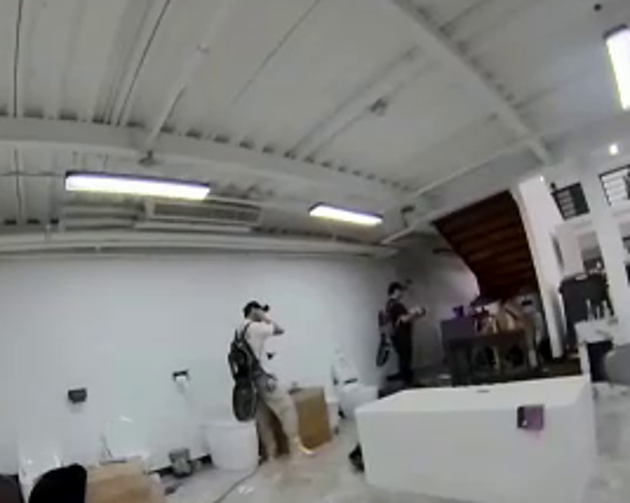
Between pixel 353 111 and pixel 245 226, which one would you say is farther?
pixel 245 226

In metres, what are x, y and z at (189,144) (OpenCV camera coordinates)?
(-0.977, -0.883, 2.738)

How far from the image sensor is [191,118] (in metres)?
2.605

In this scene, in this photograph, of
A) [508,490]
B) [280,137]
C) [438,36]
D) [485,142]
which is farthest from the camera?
[485,142]

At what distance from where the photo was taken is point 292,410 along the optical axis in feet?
10.964

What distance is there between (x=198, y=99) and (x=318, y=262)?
3480 millimetres

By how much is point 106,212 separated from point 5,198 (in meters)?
0.986

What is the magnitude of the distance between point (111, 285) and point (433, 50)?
3.573 m

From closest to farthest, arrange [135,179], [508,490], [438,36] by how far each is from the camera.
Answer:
[508,490] < [438,36] < [135,179]

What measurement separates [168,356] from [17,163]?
7.898 feet

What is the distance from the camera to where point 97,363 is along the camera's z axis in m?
3.025

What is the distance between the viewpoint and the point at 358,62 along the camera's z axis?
2.449 metres

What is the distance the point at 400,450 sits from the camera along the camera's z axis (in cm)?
204.8

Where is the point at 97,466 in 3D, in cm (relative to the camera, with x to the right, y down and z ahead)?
(-104.3, 99.3, 127.6)

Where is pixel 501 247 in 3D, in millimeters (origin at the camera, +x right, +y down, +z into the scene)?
(3064, -148, 5612)

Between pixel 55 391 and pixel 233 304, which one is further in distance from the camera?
pixel 233 304

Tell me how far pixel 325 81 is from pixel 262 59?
1.723 ft

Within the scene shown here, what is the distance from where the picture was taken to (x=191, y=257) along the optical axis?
4184 millimetres

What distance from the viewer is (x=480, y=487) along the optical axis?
1621 mm

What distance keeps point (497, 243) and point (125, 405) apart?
583.0cm

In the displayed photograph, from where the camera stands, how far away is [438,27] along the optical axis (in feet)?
7.284

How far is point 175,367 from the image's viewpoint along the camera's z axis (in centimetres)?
353.2

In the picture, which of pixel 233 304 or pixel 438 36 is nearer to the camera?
pixel 438 36
